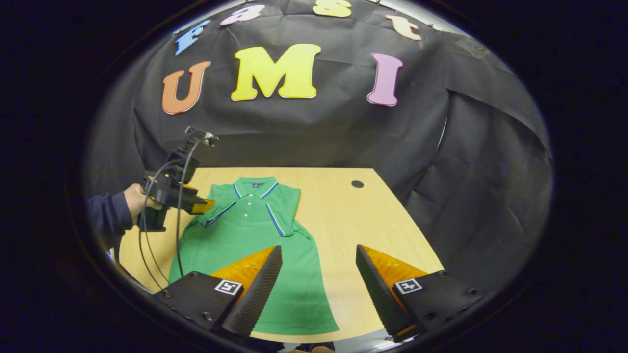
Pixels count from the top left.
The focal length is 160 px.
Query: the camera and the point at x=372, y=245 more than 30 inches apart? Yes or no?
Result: no
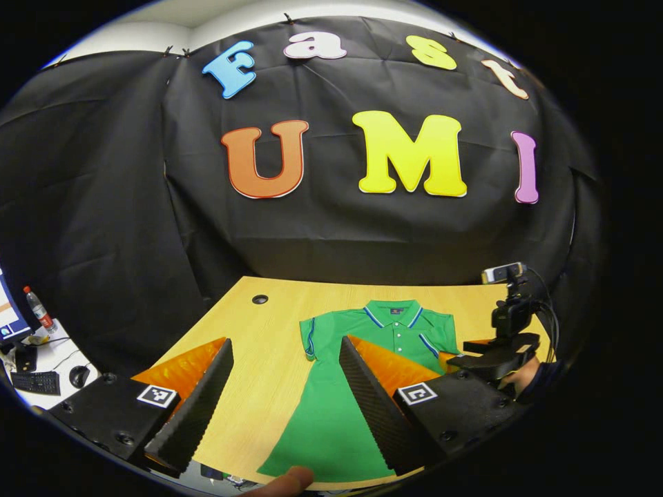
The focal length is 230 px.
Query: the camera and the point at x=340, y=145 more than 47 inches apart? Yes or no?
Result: no
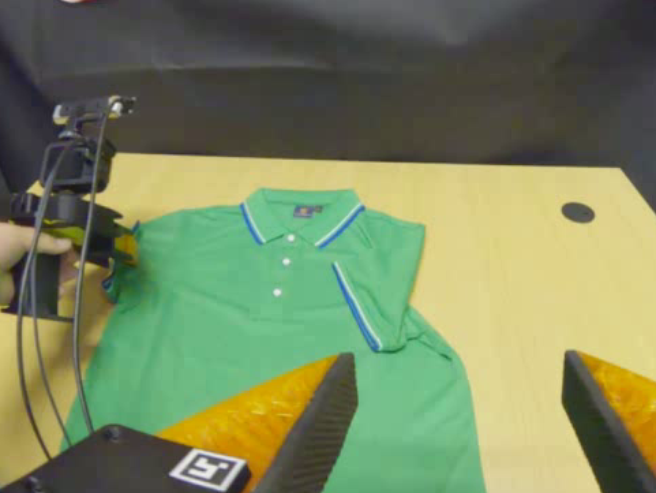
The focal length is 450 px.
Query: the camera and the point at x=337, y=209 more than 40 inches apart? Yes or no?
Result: no
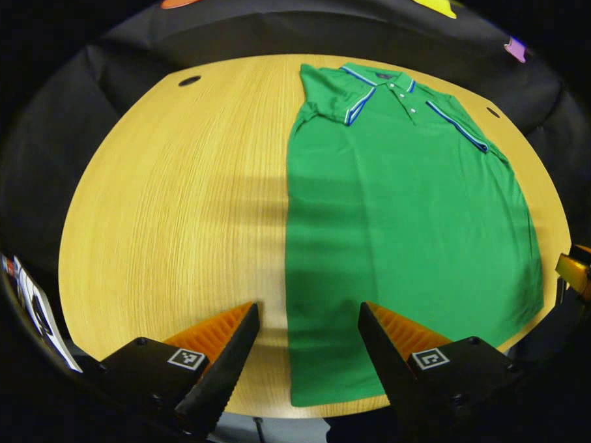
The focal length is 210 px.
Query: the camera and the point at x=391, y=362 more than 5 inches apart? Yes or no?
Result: no
